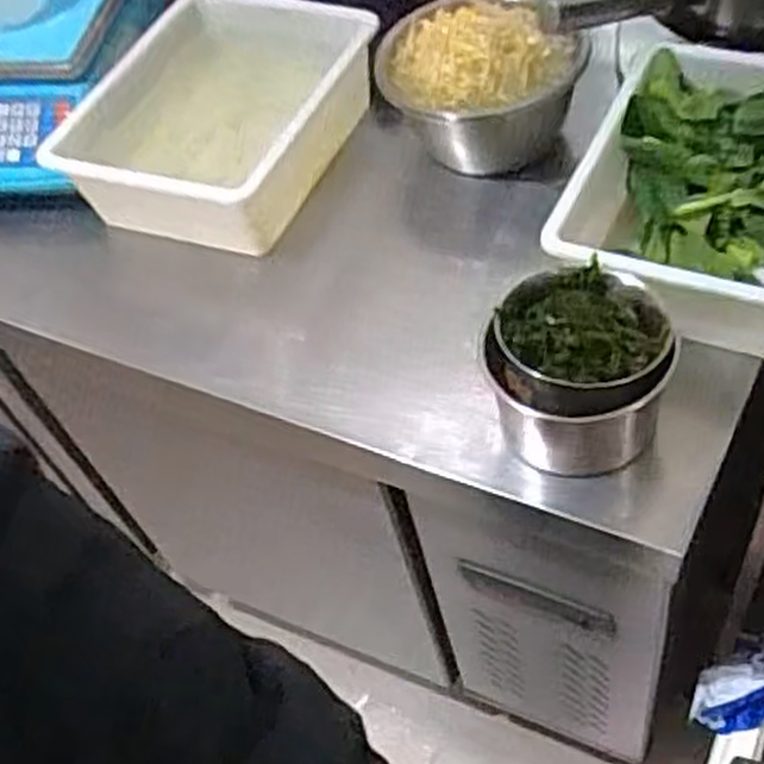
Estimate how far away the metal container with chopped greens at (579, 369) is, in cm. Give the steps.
Edge pixels: (579, 265), (579, 478)
True size: about 17.5 cm
Size in pixels = 478 - 265 = 213 px
Focal length: about 930 px
Depth = focal length * true size / size in pixels = 930 * 17.5 / 213 = 76.4 cm
